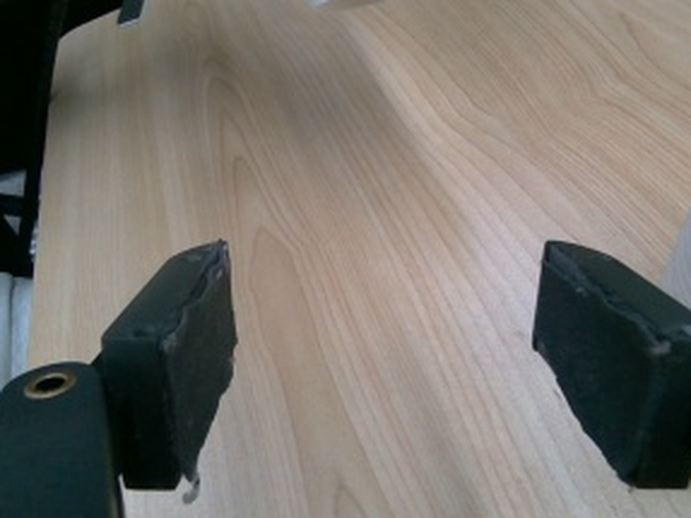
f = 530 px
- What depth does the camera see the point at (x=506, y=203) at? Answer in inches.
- 9.1 in.
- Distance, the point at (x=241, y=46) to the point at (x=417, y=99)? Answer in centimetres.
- 15.1 cm.
